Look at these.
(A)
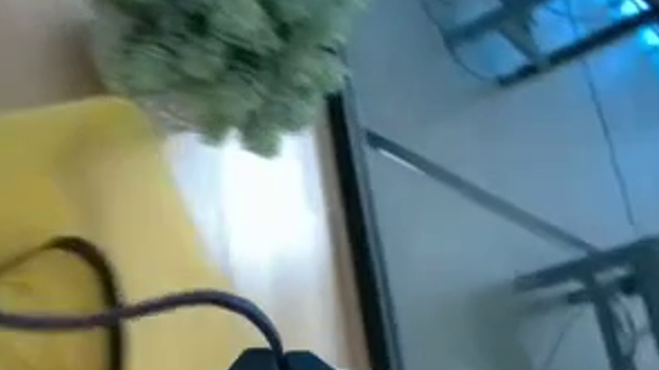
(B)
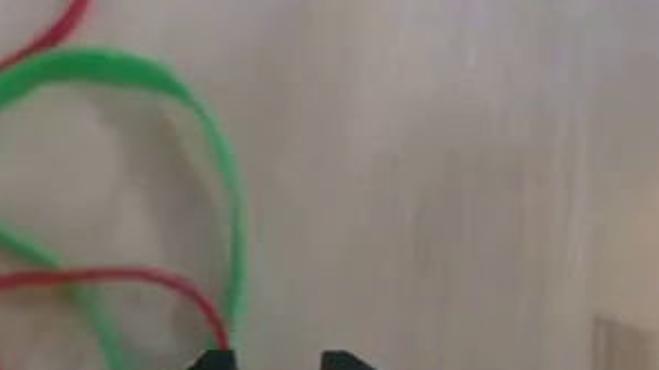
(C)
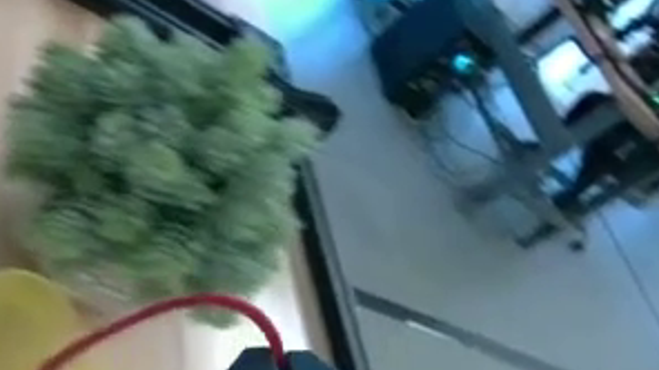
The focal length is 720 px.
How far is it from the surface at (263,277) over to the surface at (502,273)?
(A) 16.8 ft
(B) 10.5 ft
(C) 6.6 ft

B

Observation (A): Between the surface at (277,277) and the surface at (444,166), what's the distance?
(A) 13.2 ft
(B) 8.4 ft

B

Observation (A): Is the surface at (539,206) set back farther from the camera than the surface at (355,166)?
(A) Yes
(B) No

A

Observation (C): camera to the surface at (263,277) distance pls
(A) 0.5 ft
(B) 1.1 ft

B

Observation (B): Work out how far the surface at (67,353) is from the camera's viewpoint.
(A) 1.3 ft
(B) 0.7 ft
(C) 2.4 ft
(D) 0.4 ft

D

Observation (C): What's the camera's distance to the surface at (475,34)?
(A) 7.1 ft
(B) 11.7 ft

B

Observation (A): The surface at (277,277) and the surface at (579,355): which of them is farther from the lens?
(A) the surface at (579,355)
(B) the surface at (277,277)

A

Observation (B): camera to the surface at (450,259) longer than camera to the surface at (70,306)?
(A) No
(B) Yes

B

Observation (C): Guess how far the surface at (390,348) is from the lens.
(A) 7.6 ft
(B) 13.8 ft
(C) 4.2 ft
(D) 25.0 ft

A

